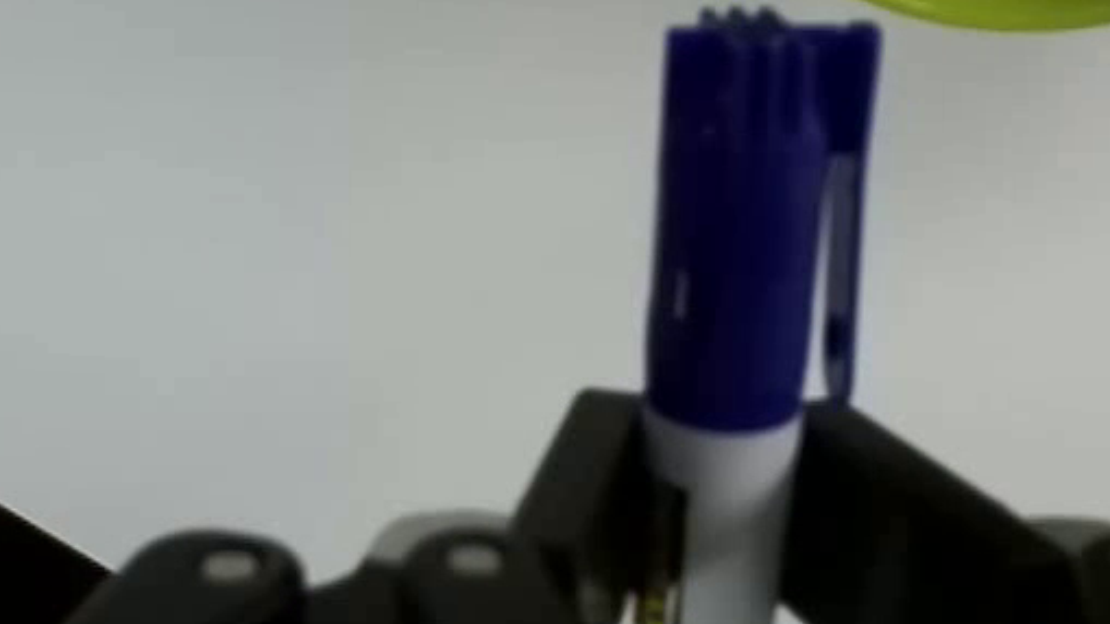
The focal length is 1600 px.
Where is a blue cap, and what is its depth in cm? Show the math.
Position in the image: (762, 79)
Edge pixels: (741, 430), (775, 17)
Span in the image = √((775 − 741)² + (430 − 17)²) = 414 px
Physical span ≈ 3.8 cm
Depth = focal length × physical span / span in the image = 1600 × 3.8 / 414 = 14.7 cm
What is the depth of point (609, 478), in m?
0.146
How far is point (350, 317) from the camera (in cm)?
42.5
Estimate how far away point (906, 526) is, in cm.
13.4
